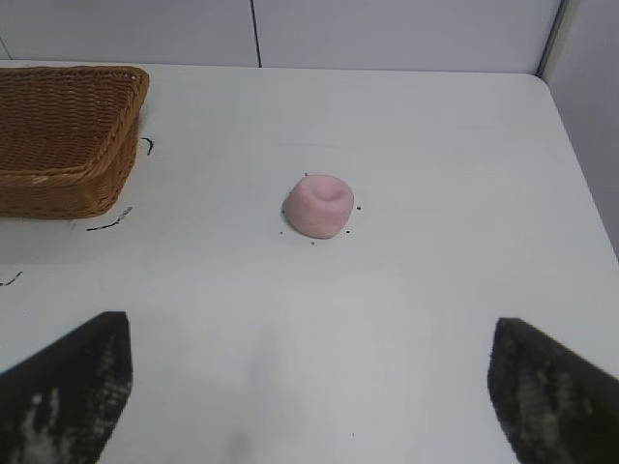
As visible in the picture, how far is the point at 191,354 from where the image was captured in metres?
0.39

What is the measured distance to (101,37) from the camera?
0.69 m

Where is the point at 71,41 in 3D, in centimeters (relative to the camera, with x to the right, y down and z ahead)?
(-33.6, -25.1, 69.7)

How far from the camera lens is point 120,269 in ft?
1.47

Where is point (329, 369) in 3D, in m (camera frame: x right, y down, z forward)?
(0.013, 0.113, 0.377)

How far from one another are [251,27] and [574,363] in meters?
0.65

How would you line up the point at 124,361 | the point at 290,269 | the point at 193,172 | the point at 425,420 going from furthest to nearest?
the point at 193,172, the point at 290,269, the point at 425,420, the point at 124,361

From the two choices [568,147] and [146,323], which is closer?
[146,323]

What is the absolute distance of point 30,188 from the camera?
43.3 cm

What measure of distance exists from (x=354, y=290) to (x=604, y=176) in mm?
323

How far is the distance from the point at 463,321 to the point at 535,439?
0.32 m

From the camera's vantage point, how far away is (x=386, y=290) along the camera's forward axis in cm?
43.0

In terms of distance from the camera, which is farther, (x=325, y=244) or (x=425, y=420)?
(x=325, y=244)

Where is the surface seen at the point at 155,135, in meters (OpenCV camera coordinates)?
(-0.187, -0.102, 0.592)

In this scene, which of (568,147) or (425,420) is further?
(568,147)

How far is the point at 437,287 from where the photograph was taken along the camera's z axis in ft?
1.41

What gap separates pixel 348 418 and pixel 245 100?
0.43 meters

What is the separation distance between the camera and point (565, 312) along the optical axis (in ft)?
1.35

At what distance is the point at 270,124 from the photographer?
23.95 inches

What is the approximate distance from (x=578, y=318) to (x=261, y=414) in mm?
265

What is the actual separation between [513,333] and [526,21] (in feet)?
2.06

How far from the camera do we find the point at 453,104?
635mm

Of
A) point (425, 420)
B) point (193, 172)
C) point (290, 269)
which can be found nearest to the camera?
point (425, 420)
